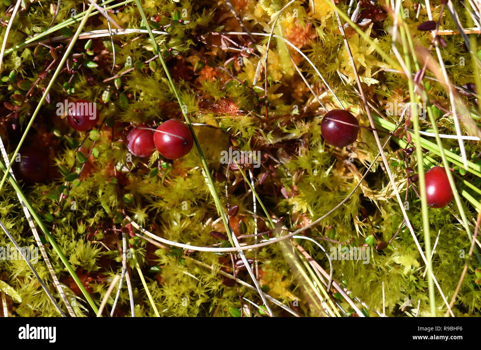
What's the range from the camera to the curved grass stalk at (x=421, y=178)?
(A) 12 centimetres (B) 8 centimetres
A
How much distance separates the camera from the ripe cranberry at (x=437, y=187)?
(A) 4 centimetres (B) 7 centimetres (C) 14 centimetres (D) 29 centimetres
C
